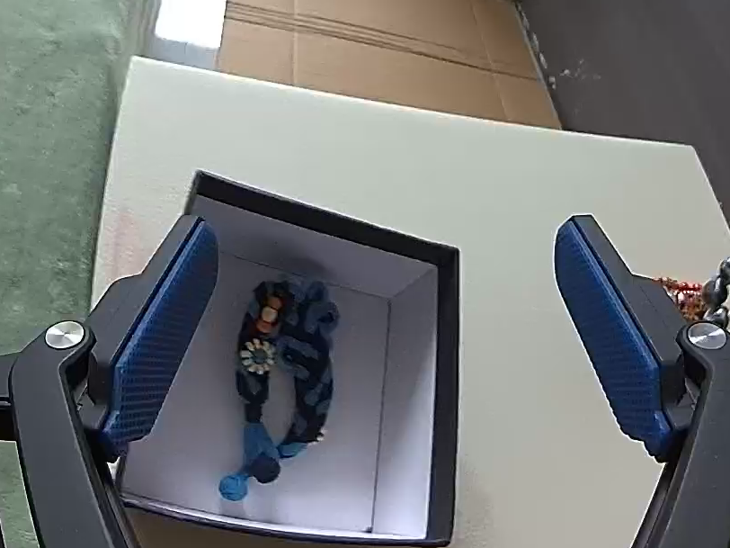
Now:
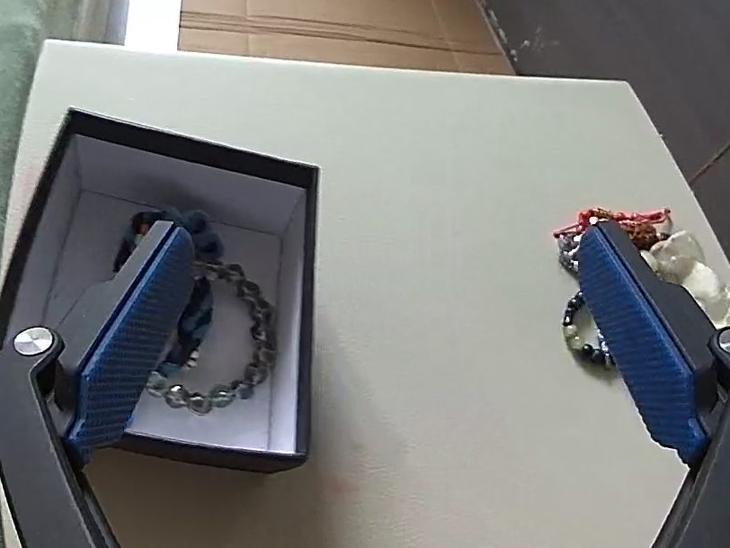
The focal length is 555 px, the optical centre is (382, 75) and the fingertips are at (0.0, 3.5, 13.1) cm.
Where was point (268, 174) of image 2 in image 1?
[403, 251]
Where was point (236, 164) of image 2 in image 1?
[372, 239]
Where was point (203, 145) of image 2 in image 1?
[335, 217]
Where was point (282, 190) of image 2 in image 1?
[412, 265]
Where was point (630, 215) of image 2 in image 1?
[690, 285]
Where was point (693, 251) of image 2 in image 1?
out of view
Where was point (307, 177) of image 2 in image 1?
[446, 258]
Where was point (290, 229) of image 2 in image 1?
[406, 298]
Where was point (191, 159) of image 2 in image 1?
[320, 229]
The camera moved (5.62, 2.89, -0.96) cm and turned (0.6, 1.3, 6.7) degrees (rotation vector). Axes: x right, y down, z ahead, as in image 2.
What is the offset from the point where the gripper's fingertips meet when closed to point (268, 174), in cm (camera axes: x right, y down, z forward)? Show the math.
In image 1: (403, 251)
Lens distortion: small
With the camera's turn undone = (403, 251) rotated by (-0.6, -1.3, -6.7) degrees = (411, 254)
Shift in x = 411 − 268 = 143 px
Pixels from centre = 411 − 382 = 29 px
Depth = (focal length × move right − pixels from centre × move ahead) / shift = (555 × 5.62 − 29 × (-0.96)) / 143 = (3119.1 − (-27.84)) / 143 = 3146.94 / 143 = 22.0 cm
Right of the camera ≈ -4.7 cm
Down from the camera ≈ 4.0 cm
Offset = (right, down, depth) − fingertips = (-4.7, 4.0, 22.0) − (0.0, 3.5, 13.1) = (-4.7, 0.5, 8.9) cm
Is that point where the fingertips would close? no
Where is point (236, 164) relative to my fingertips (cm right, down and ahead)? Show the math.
In image 1: (372, 239)
Lens distortion: small
With the camera's turn undone = (372, 239) rotated by (-0.6, -1.3, -6.7) degrees = (379, 246)
Shift in x = 379 − 236 = 143 px
Pixels from centre = 379 − 382 = -3 px
Depth = (focal length × move right − pixels from centre × move ahead) / shift = (555 × 5.62 − (-3) × (-0.96)) / 143 = (3119.1 − 2.88) / 143 = 3116.22 / 143 = 21.8 cm
Right of the camera ≈ -5.9 cm
Down from the camera ≈ 3.6 cm
Offset = (right, down, depth) − fingertips = (-5.9, 3.6, 21.8) − (0.0, 3.5, 13.1) = (-5.9, 0.1, 8.7) cm
Is that point where the fingertips would close? no
